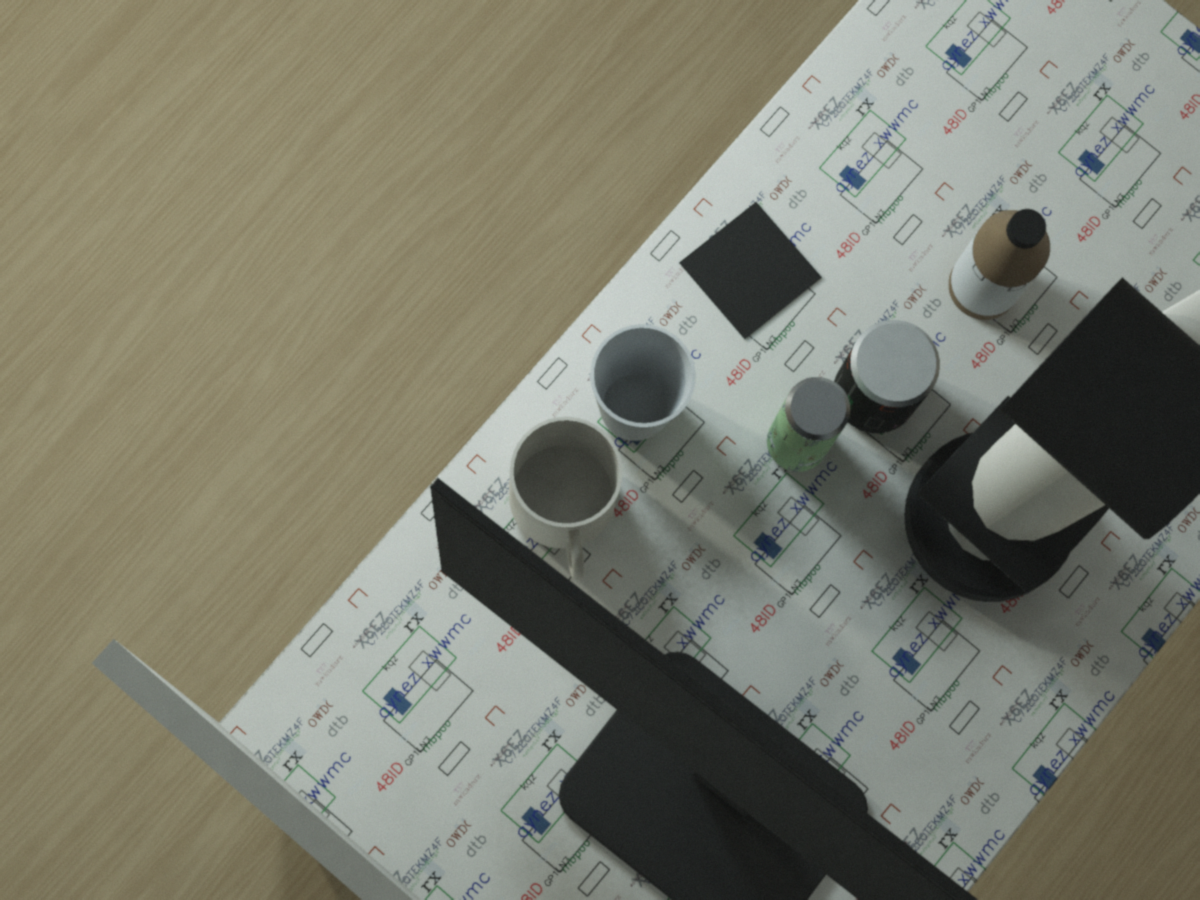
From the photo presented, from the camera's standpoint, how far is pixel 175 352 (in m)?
2.84

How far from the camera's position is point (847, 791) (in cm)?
190.9

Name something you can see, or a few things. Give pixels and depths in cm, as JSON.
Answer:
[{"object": "can", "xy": [888, 375], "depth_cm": 188.2}, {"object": "monitor", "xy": [697, 728], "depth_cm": 156.9}]

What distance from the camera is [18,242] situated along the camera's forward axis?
285.6cm

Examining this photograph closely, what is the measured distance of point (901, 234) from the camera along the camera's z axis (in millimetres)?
2023

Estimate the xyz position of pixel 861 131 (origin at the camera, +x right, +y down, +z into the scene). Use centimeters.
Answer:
(23.3, -28.3, 204.2)

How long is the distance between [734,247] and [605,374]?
0.18m

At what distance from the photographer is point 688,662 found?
1926mm

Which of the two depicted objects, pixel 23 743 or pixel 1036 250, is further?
pixel 23 743

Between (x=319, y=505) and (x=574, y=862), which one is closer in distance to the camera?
(x=574, y=862)

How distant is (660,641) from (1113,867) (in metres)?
1.05

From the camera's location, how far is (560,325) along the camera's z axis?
2.87 metres

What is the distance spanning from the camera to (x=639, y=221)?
2.90 metres

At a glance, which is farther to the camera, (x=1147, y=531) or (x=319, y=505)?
(x=319, y=505)

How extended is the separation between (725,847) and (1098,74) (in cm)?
76.8

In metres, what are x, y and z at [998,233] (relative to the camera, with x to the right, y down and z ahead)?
(0.326, -0.177, 1.875)

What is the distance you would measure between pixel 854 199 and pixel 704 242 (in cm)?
14.0

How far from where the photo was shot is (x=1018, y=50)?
2.06 meters
